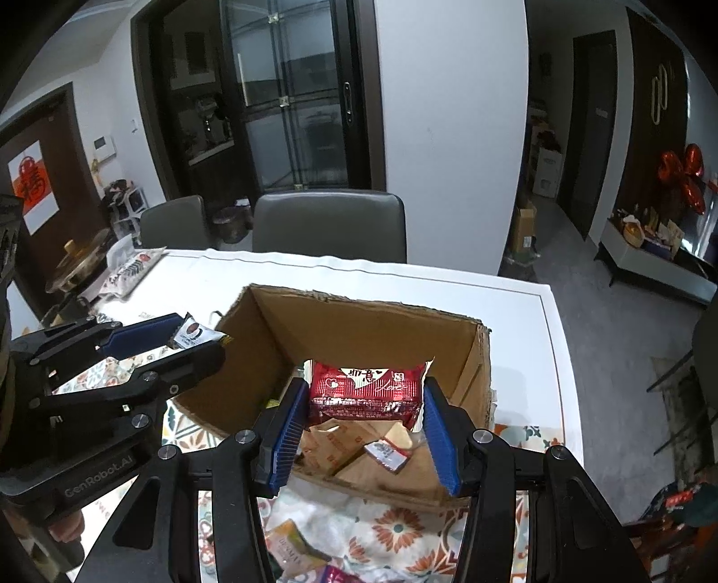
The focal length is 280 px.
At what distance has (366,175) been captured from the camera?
1.23 meters

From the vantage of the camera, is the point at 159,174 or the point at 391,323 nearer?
the point at 391,323

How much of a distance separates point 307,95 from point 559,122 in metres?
2.92

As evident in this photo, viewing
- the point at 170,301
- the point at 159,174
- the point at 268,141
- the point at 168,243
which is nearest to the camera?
the point at 170,301

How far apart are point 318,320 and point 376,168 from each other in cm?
107.3

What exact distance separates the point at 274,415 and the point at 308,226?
1.824 ft

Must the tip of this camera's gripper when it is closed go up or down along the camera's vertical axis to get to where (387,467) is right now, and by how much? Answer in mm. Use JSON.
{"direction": "down", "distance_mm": 130}

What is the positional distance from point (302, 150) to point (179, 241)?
828 mm

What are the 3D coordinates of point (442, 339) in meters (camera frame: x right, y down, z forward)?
(0.070, 0.027, 0.237)

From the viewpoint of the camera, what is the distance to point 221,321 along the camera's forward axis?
23.6cm

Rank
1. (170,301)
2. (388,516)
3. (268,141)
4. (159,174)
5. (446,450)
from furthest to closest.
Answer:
(159,174) → (268,141) → (170,301) → (388,516) → (446,450)

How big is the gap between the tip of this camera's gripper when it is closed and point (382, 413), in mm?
24

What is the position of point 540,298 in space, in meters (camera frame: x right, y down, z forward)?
(0.326, -0.020, 0.436)

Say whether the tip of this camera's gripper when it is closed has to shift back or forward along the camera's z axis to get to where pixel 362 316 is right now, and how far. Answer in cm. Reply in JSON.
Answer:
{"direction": "forward", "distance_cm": 11.7}

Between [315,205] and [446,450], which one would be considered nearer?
[446,450]

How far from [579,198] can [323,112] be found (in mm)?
2522

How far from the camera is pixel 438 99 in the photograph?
829mm

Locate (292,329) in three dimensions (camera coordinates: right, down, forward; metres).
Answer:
(-0.078, 0.022, 0.297)

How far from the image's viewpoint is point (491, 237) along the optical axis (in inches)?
47.48

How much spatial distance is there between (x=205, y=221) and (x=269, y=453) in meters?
0.88

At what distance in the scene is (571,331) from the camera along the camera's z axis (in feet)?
4.05

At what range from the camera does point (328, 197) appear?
564 millimetres

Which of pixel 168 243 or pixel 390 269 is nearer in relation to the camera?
pixel 390 269

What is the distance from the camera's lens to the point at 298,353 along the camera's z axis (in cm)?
33.3

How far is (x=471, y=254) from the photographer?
130.3 centimetres

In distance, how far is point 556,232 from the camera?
1986 mm

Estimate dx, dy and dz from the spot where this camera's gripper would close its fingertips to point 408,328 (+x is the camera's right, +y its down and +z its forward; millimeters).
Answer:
(38, -19, 111)
